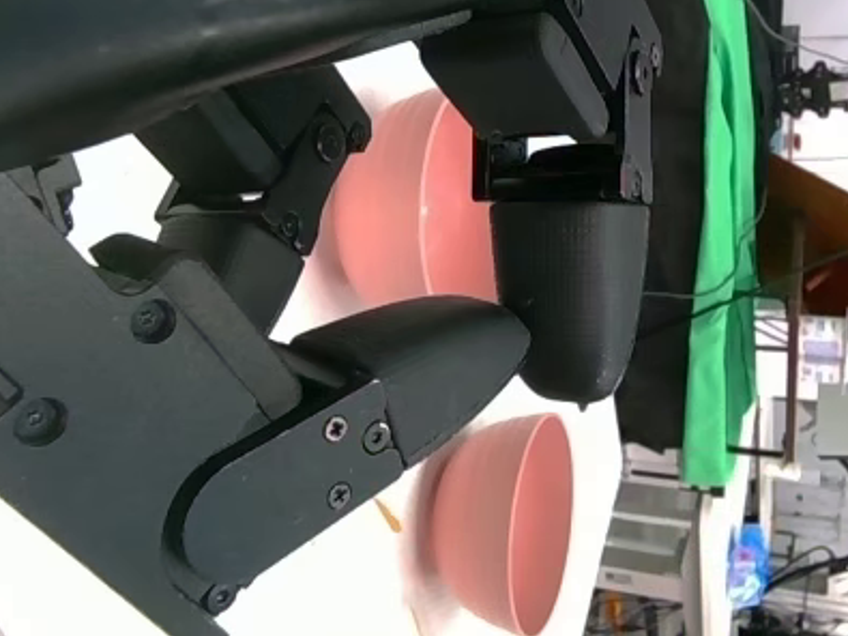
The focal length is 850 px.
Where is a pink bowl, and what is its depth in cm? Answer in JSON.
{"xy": [501, 501], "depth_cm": 43.4}
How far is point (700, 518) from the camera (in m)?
1.283
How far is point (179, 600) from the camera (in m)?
0.090
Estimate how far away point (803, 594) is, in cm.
265.7
